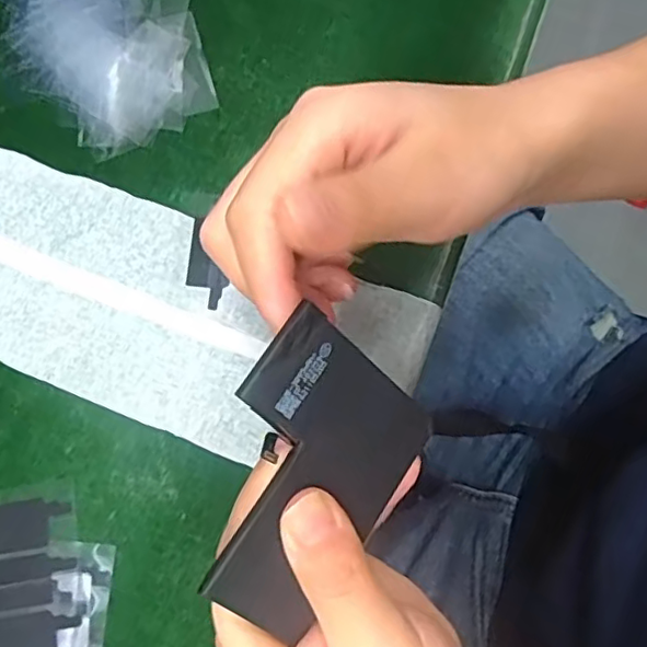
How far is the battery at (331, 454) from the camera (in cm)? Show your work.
Edge pixels: (368, 357), (211, 601)
Physical size ≈ 8.1 cm
Apparent size = √((368 - 211)² + (601 - 357)²) = 290 px
Focal length ≈ 650 px
Depth = focal length × physical size / apparent size = 650 × 8.1 / 290 = 18.2 cm
